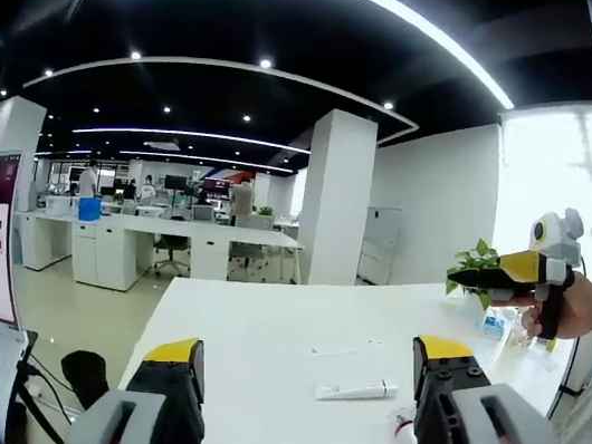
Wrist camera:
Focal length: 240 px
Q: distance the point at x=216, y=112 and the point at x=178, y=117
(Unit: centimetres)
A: Roughly 90.3 cm.
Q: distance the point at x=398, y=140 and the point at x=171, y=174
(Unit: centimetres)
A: Roughly 515.0 cm.
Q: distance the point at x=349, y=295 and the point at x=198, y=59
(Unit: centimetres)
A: Roughly 274.1 cm.
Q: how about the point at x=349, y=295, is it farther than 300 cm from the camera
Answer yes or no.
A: no
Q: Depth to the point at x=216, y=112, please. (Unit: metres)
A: Roughly 3.626 m from the viewpoint.
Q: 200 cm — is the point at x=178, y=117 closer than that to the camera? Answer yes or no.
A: no
